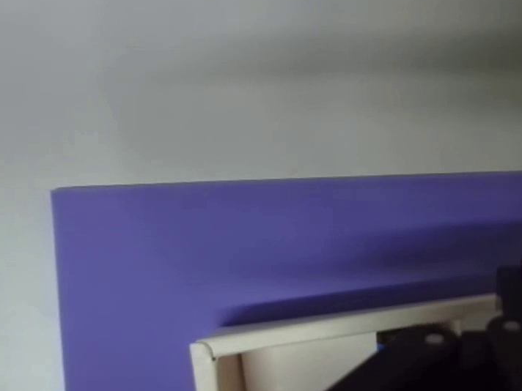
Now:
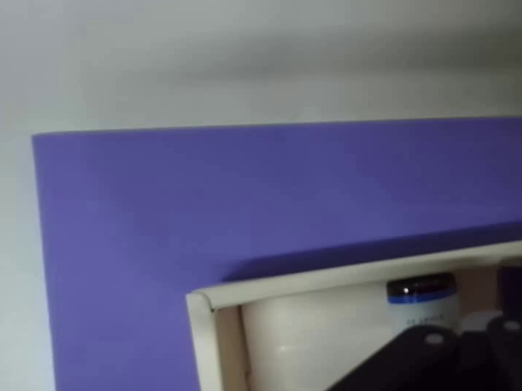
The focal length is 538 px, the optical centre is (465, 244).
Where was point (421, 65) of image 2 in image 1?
[414, 127]
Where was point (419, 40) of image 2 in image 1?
[414, 104]
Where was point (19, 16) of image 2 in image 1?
[44, 81]
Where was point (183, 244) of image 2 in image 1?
[189, 291]
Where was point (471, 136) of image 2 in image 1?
[461, 193]
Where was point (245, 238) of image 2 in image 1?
[246, 286]
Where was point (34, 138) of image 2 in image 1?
[53, 193]
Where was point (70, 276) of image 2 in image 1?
[82, 321]
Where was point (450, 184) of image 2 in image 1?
[440, 238]
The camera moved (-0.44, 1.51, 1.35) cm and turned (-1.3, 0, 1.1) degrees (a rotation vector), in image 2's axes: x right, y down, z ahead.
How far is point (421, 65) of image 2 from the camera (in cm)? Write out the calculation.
In image 1: (414, 127)
Lens distortion: small
With the camera's turn undone = (414, 127) rotated by (1.3, 0, -1.1) degrees = (411, 115)
Shift in y = 115 - 65 = 50 px
Pixels from centre = 115 - 244 = -129 px
Depth = (focal length × move down - pixels from centre × move ahead) / shift = (538 × 1.51 - (-129) × 1.35) / 50 = (812.38 - (-174.15)) / 50 = 986.53 / 50 = 19.7 cm
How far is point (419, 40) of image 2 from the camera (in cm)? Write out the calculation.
In image 1: (414, 104)
Lens distortion: small
With the camera's turn undone = (414, 104) rotated by (1.3, 0, -1.1) degrees = (411, 92)
Shift in y = 92 - 40 = 52 px
Pixels from centre = 92 - 244 = -152 px
Depth = (focal length × move down - pixels from centre × move ahead) / shift = (538 × 1.51 - (-152) × 1.35) / 52 = (812.38 - (-205.2)) / 52 = 1017.58 / 52 = 19.6 cm
